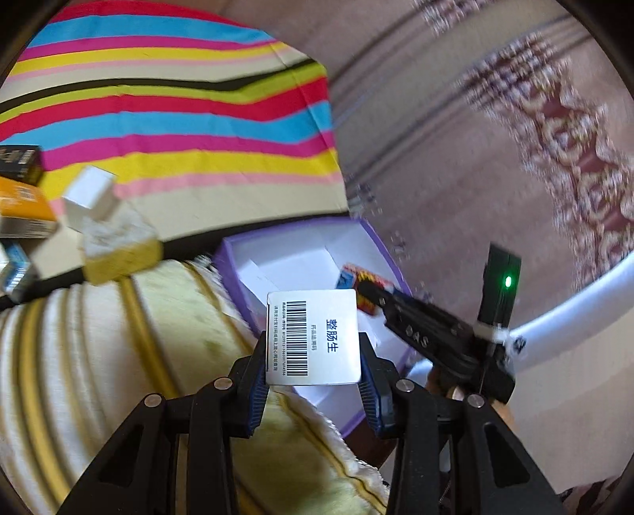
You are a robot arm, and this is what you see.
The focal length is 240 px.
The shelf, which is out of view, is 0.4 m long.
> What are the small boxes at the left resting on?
They are resting on a cloth with colourful stripes.
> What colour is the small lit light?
Bright green
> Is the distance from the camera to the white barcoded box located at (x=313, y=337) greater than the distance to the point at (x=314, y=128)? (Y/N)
N
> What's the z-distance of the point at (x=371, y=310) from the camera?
~0.245 m
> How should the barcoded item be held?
Grip it gently by its opposite sides so that it doesn't get crushed or slip.
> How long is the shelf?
The shelf is 0.4 m long.
